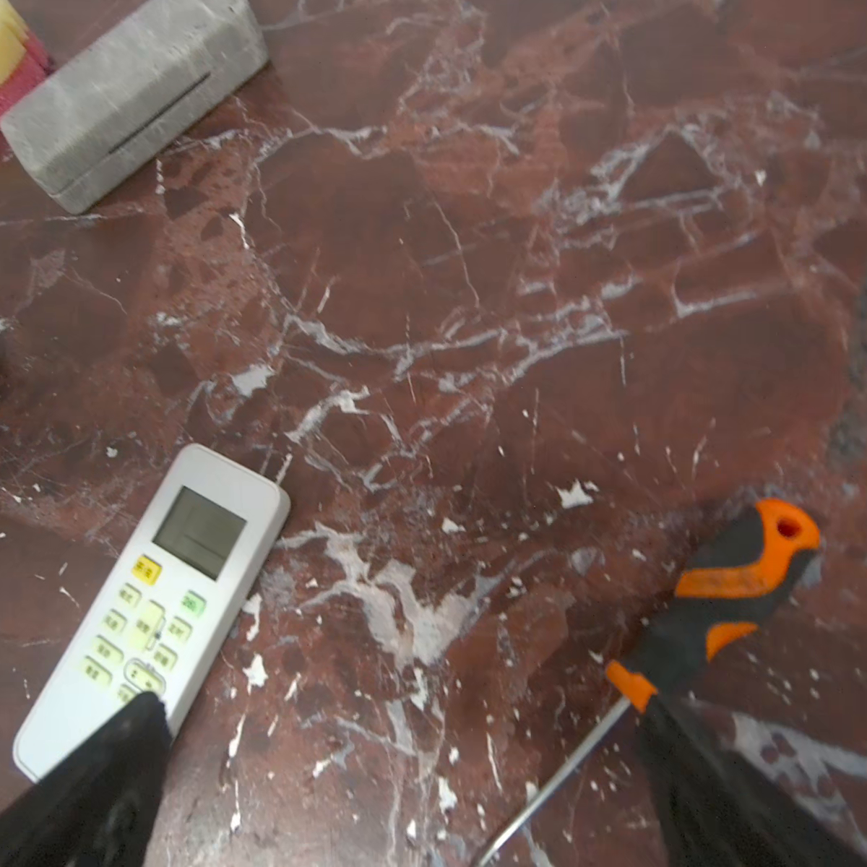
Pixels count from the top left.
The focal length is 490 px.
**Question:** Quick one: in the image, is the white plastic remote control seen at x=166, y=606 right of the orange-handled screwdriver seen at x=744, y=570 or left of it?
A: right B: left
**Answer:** B

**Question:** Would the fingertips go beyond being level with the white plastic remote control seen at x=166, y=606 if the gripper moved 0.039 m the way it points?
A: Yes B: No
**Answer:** B

